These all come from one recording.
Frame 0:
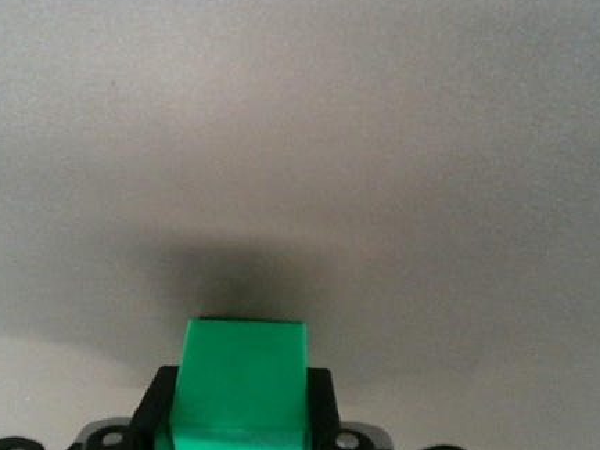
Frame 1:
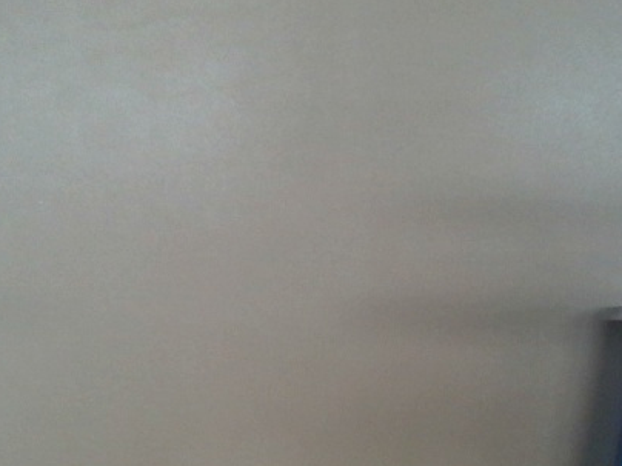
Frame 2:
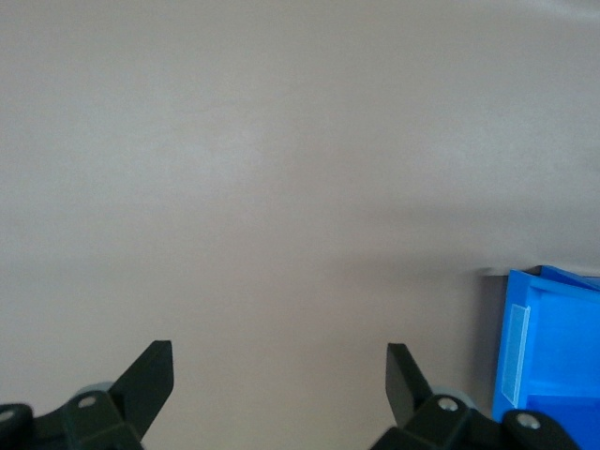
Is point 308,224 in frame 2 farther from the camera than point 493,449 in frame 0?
yes
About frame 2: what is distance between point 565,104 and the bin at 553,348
~38.1 centimeters
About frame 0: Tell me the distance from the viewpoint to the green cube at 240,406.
~13.5 centimeters
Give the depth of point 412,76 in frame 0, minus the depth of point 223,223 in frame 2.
-46.8 centimeters
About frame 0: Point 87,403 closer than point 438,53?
no
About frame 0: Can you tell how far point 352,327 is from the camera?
~15.8 centimeters
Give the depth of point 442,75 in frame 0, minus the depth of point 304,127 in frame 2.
-44.3 centimeters
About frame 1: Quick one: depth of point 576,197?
~54.6 centimeters
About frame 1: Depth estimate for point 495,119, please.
~53.9 centimeters
